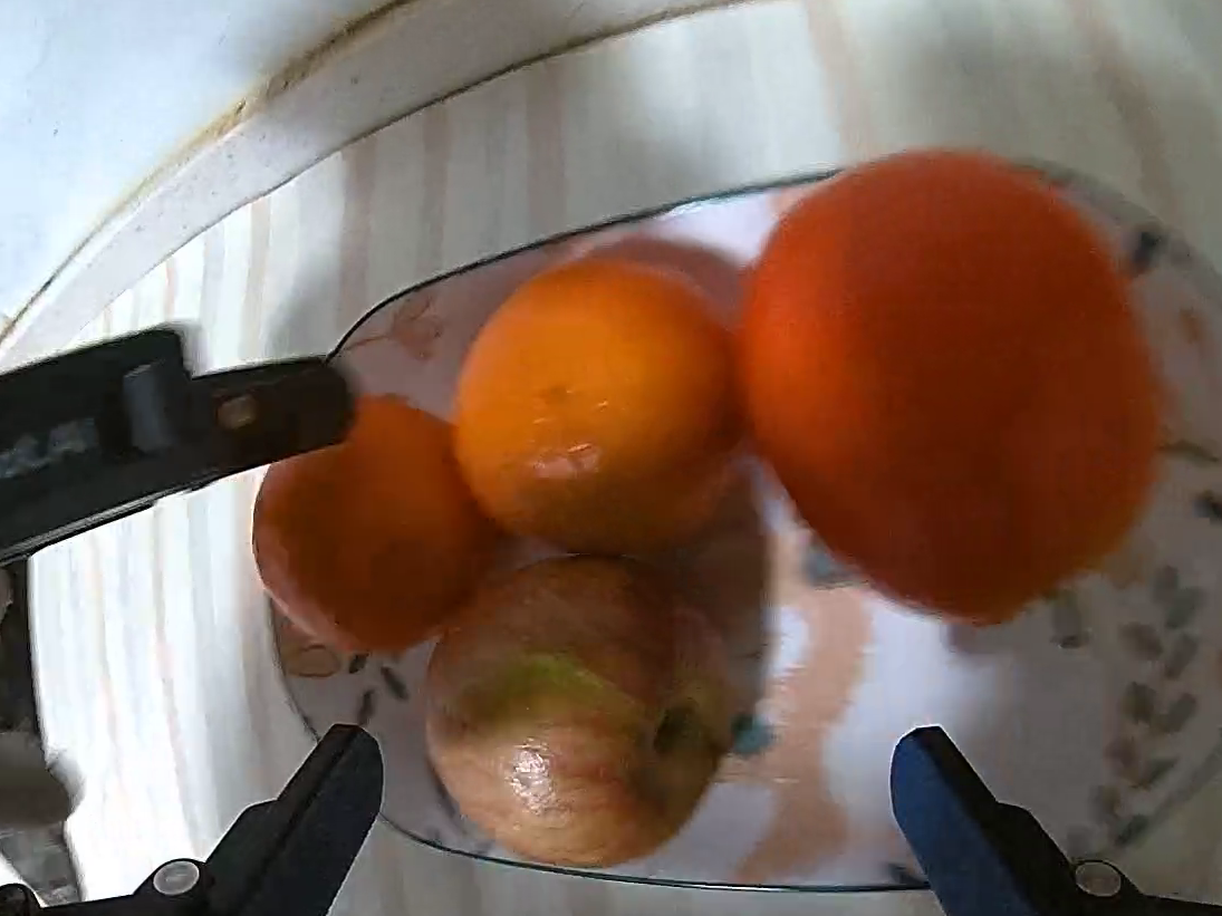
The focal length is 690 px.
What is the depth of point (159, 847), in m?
0.288
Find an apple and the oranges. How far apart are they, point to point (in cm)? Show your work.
Apple: pixel (576, 713), depth: about 11.5 cm
Oranges: pixel (598, 401), depth: about 12.4 cm
Difference across the image: about 5.5 cm
Depth difference = 12.4 - 11.5 = 0.9 cm
Straight-line distance = sqrt(difference across the image^2 + depth difference^2) = sqrt(5.5^2 + 0.9^2) = 5.6 cm
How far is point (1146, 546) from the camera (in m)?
0.124
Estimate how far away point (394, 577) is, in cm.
14.6
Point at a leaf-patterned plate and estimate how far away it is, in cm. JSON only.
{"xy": [1186, 680], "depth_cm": 11.3}
